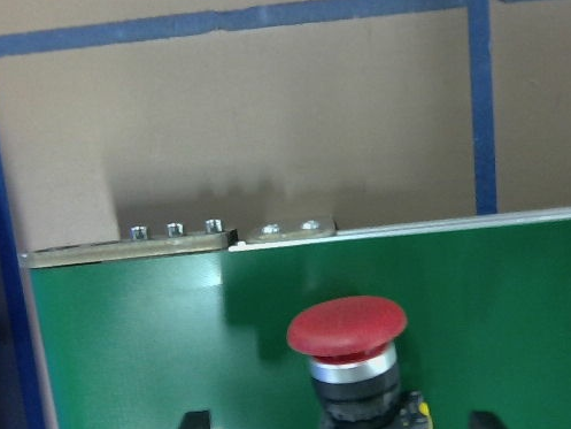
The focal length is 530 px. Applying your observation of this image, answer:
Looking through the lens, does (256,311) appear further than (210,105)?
No

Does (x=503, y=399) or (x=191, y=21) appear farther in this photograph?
(x=191, y=21)

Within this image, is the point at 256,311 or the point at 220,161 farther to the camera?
the point at 220,161

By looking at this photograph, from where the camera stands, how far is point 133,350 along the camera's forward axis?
0.660ft

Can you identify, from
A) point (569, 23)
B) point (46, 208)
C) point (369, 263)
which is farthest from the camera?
point (46, 208)

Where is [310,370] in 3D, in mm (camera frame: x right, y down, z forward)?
(9, 54, 182)

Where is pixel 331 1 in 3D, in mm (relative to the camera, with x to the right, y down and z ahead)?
(21, -98, 250)

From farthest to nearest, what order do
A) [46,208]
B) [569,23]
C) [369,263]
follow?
1. [46,208]
2. [569,23]
3. [369,263]

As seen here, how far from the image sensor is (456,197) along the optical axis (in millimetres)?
252

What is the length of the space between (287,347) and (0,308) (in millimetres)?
169

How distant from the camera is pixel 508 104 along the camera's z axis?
9.73 inches

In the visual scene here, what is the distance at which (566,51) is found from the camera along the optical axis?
9.56 inches

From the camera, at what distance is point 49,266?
0.655 ft

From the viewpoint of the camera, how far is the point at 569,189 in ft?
0.812

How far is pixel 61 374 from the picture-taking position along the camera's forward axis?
20.5 centimetres

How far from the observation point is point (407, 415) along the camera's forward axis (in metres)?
0.181

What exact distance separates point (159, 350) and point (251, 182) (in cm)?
9.5

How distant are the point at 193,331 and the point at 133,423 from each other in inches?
1.75

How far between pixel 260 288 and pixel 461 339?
0.250ft

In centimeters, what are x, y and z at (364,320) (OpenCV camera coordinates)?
(2.7, 3.5, 17.6)

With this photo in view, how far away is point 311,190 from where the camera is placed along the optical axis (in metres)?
0.258

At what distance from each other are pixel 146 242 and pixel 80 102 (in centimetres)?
10.4

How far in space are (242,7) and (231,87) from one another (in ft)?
0.121
